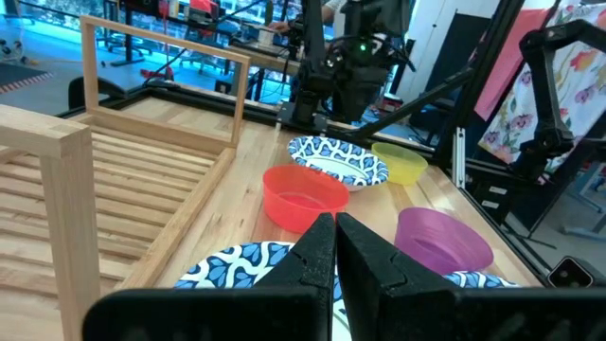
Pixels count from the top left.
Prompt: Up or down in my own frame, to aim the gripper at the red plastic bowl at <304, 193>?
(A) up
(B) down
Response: B

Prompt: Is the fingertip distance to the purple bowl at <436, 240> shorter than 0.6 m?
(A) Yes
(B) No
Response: A

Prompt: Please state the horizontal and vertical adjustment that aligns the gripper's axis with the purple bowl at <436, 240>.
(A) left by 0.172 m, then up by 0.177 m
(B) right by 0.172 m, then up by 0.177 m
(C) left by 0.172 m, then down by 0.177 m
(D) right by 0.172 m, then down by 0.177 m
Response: D

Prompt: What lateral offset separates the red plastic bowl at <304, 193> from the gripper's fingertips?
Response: left by 0.014 m

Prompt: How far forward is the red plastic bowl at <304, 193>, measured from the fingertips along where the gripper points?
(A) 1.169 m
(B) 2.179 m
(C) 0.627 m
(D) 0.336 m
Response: D

